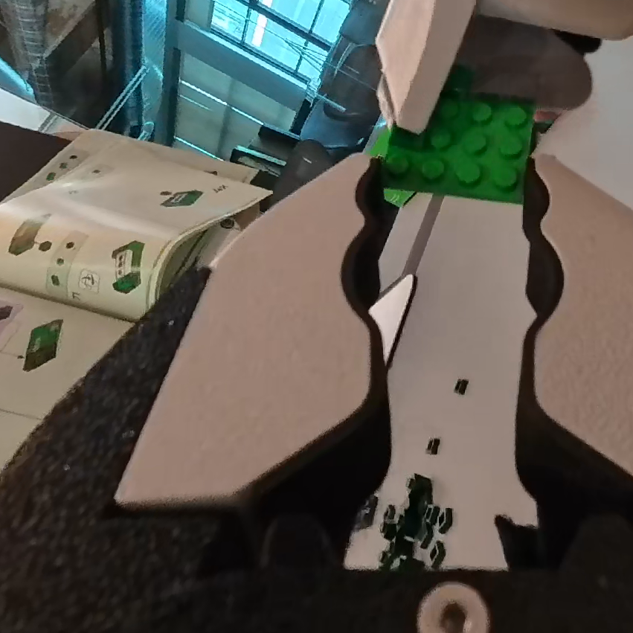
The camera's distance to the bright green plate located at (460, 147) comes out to 0.127 meters.
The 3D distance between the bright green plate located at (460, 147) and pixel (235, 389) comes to 0.077 meters.
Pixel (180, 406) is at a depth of 0.080 meters.
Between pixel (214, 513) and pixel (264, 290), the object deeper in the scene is pixel (264, 290).
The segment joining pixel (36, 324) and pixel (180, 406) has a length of 0.449 meters.
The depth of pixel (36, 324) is 0.493 meters.
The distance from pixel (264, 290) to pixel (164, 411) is 0.023 meters.
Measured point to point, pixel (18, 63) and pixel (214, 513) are 5.210 meters apart.
